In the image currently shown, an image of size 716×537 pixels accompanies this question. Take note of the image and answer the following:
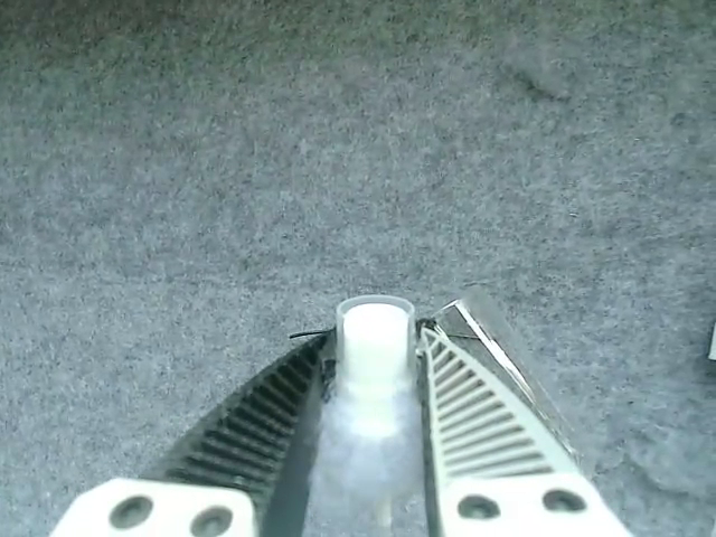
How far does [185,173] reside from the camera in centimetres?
31.0

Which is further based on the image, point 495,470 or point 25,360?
point 25,360

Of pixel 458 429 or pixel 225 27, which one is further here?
pixel 225 27

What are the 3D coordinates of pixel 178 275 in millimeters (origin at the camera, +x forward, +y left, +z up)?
(306, 109, -4)

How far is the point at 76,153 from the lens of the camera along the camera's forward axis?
0.335m

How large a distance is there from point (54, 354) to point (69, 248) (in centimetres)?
6.9

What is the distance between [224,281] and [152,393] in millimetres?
82

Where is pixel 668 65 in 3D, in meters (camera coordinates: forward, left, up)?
(0.236, -0.145, 0.095)

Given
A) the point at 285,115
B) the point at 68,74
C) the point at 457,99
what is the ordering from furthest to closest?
the point at 68,74
the point at 285,115
the point at 457,99

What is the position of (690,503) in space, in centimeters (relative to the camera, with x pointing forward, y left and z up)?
(22.0, -14.6, -10.3)

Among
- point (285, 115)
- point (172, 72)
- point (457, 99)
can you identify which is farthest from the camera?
point (172, 72)

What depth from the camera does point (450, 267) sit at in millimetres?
258

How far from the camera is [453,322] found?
0.835 ft

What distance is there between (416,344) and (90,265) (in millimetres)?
271

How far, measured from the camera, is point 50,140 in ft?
1.125

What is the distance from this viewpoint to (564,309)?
24.1cm

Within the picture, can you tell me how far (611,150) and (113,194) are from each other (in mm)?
289

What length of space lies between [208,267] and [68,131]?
0.144 m

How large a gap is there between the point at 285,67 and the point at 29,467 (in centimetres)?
30.1

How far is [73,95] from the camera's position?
1.115ft

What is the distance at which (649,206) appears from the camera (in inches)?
9.21

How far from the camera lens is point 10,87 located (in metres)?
0.357

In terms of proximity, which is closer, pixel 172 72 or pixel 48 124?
pixel 172 72
